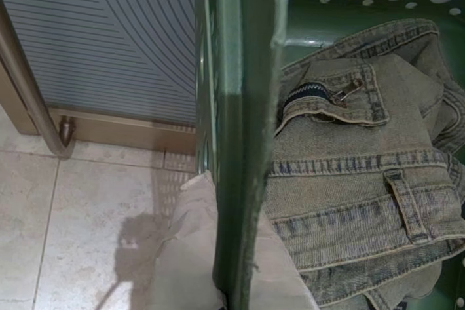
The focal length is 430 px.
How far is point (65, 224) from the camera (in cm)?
78.9
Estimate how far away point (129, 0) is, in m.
0.399
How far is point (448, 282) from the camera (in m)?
0.389
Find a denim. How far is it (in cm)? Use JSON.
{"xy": [369, 189], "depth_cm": 30.7}
